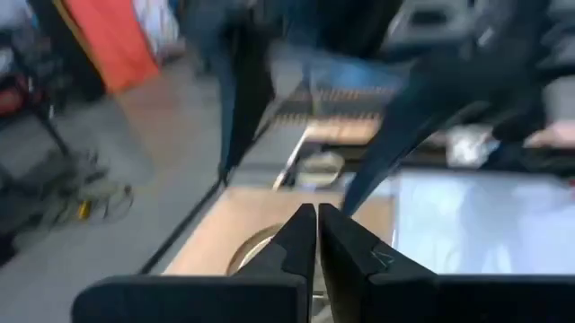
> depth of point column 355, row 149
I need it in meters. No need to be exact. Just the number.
0.61
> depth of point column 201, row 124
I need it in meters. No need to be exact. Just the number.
3.04
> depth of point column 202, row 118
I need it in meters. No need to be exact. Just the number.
3.15
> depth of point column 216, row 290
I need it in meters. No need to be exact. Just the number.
0.03
